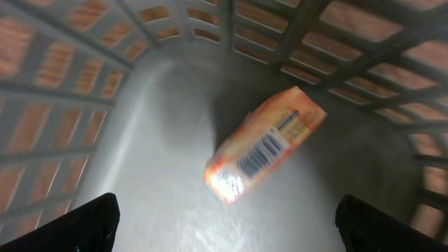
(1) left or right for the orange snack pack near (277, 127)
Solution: Right
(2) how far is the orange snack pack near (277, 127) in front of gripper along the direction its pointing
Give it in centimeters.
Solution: Approximately 4.3cm
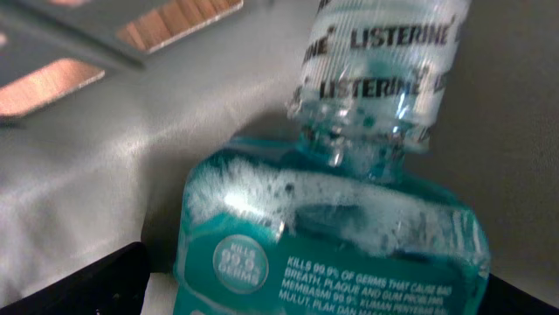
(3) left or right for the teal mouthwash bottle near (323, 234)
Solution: Right
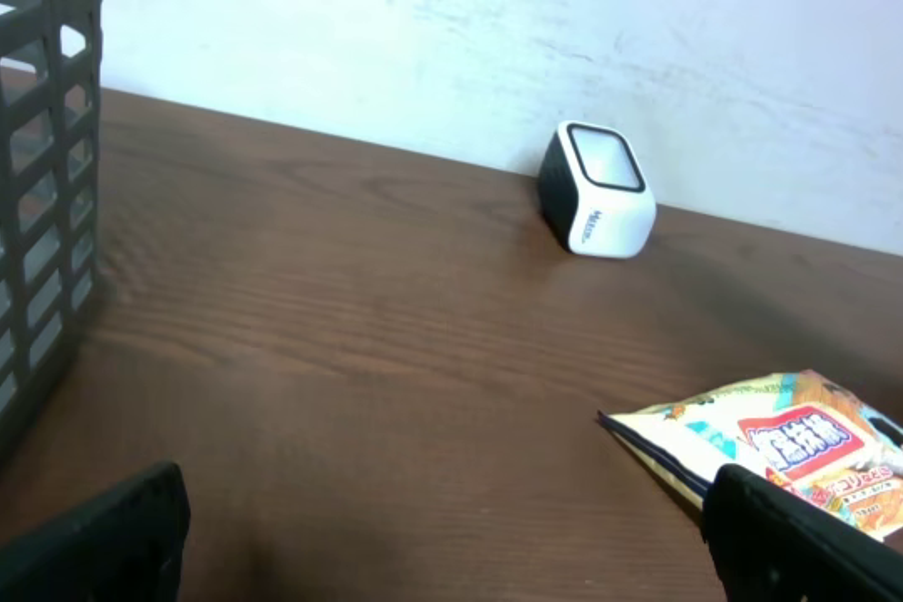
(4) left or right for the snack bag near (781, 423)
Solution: Right
